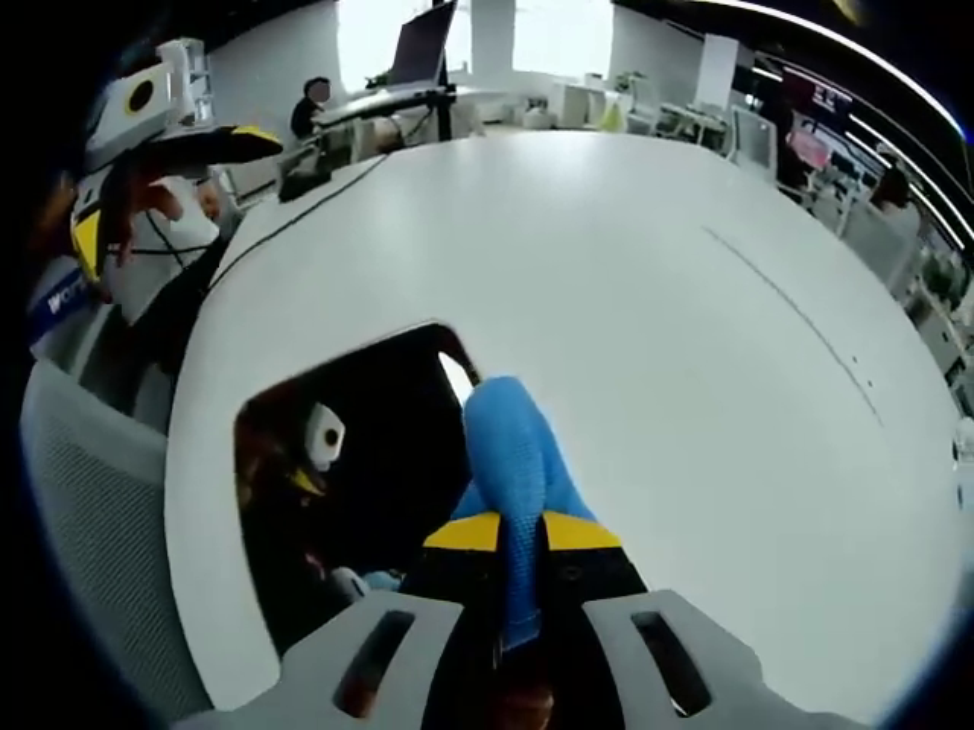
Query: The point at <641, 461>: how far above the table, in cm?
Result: 0.0
